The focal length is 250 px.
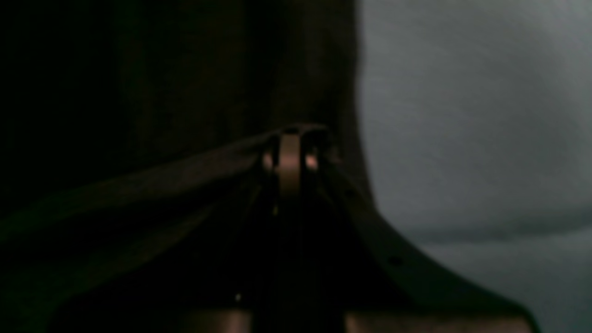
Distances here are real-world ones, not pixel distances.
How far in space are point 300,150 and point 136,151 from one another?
8.8 cm

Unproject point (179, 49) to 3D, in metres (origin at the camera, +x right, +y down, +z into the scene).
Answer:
(-0.066, -0.066, 0.141)

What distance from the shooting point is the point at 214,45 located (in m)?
0.145

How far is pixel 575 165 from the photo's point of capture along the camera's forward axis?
12.3 cm

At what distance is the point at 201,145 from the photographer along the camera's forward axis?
0.428 ft

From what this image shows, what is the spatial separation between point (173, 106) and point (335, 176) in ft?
0.308

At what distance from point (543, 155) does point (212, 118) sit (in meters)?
0.168

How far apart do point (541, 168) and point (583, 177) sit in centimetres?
2.0

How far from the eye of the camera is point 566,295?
111 millimetres

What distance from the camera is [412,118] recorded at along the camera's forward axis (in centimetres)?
13.3

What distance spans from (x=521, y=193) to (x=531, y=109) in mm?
45

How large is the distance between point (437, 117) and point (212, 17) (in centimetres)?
13.8

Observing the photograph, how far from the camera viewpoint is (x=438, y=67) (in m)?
0.138

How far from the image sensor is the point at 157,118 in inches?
5.13

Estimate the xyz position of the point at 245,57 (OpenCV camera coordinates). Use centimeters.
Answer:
(-2.9, -6.3, 14.5)

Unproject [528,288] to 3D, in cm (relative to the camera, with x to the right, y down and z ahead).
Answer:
(10.5, 5.5, 11.2)

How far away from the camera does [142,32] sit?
0.140m

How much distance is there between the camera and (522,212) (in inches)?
4.73
